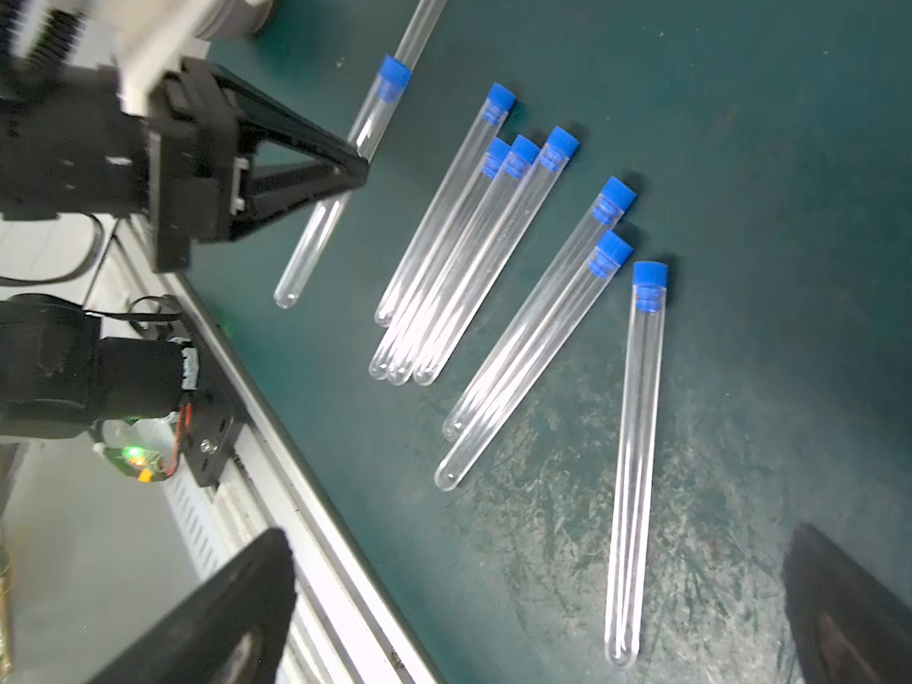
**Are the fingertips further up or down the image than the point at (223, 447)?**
Down.

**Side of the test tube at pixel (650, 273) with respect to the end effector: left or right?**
Right.

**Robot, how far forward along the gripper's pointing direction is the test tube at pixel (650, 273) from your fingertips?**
14.0 centimetres.

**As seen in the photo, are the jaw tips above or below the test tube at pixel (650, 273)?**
Below.

